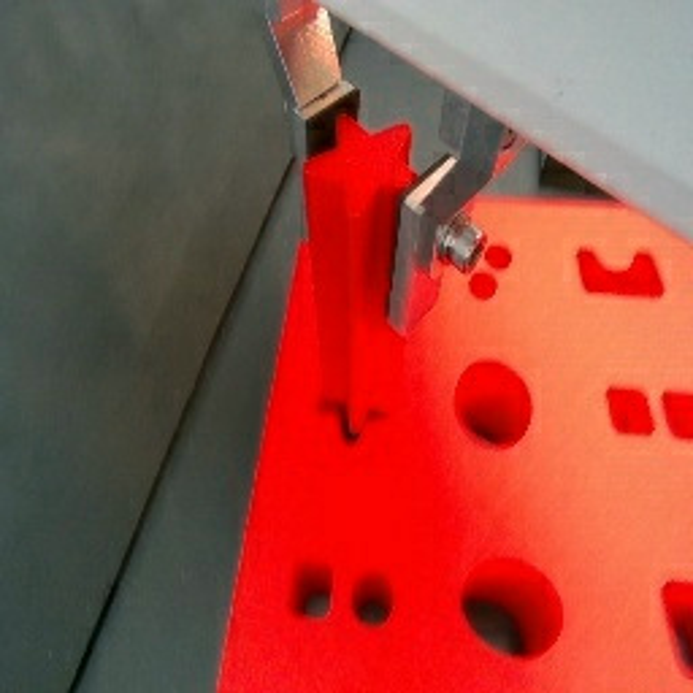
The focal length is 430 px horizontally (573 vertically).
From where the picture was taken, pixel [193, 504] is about 24.2 centimeters away.
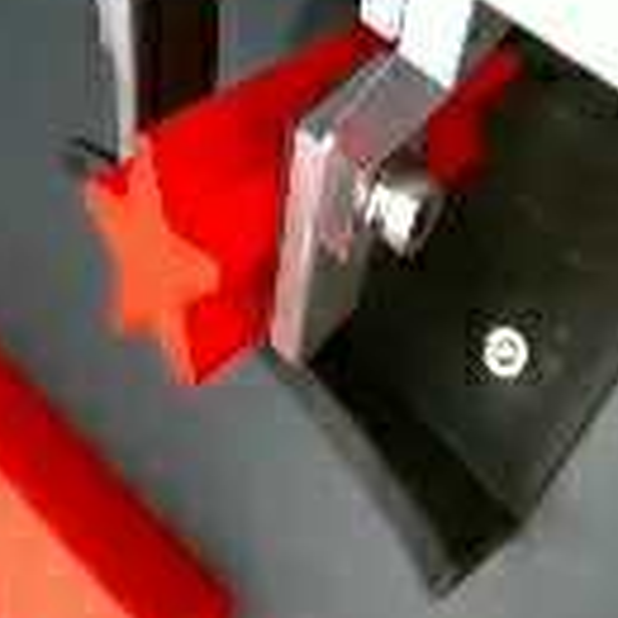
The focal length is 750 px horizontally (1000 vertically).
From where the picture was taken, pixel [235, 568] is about 24.2 centimeters away.
